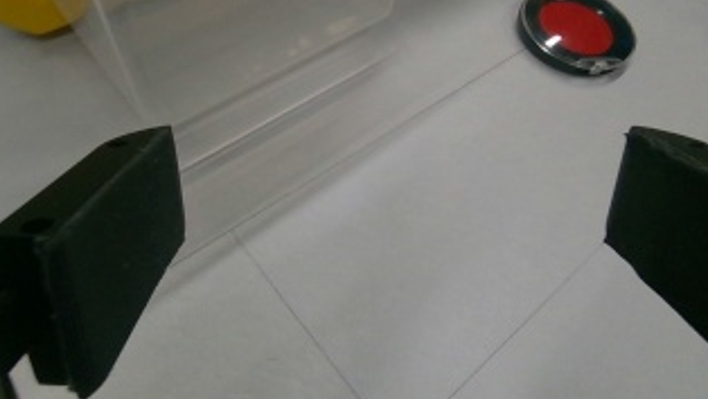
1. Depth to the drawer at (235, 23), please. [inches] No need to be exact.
Around 7 in.
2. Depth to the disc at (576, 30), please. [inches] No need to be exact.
Around 10 in.
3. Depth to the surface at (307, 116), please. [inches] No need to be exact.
Around 8 in.
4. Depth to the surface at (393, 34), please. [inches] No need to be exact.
Around 9 in.
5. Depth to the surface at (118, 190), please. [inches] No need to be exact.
Around 3 in.
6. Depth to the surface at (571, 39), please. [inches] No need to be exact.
Around 10 in.
